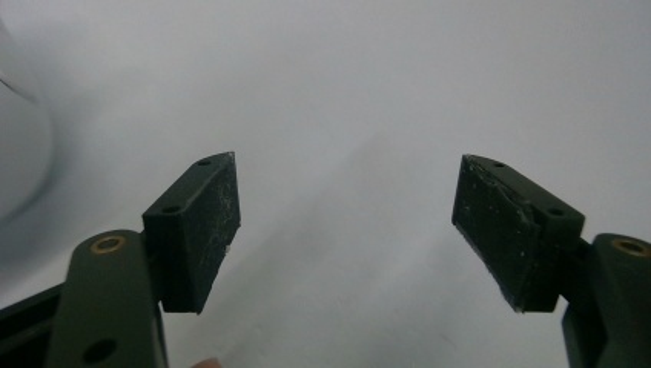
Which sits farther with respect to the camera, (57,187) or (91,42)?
(91,42)

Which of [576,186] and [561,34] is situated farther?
[561,34]

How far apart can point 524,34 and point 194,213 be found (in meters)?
0.223

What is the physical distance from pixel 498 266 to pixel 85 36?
22.3 centimetres

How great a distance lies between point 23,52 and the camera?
17.2 centimetres

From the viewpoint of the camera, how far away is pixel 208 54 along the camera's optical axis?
0.181 meters

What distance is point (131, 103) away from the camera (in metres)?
0.167

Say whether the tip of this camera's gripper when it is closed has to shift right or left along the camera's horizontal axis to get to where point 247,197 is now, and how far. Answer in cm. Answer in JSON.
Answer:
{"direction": "left", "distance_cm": 4.1}

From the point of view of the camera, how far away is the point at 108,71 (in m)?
0.172

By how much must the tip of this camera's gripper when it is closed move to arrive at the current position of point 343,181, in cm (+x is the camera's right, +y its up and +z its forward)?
(0.4, -0.3, 5.3)

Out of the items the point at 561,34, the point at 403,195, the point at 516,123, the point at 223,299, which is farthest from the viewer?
the point at 561,34

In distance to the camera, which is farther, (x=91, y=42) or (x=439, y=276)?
(x=91, y=42)

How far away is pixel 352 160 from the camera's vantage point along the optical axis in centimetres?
16.5

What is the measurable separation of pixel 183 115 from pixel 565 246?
0.163 metres

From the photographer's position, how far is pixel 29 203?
0.474ft

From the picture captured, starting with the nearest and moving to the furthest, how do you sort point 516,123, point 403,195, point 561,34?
point 403,195 < point 516,123 < point 561,34

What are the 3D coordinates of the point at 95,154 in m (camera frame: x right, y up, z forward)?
(-0.108, 0.014, 0.156)

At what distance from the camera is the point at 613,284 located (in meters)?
0.060

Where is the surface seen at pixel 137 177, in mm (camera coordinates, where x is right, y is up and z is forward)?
(-87, 3, 153)

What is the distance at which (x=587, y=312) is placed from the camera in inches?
2.63

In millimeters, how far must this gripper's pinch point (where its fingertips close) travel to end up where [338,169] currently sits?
55

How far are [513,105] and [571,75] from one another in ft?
0.155

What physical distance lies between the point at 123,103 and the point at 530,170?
210 mm

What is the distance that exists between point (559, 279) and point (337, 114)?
124 millimetres

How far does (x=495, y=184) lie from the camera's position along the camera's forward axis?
88 mm

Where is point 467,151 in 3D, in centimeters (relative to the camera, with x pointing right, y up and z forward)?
(7.3, 1.7, 17.2)

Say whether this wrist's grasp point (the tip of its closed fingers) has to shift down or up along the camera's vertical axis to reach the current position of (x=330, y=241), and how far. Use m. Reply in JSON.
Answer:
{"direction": "down", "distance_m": 0.030}
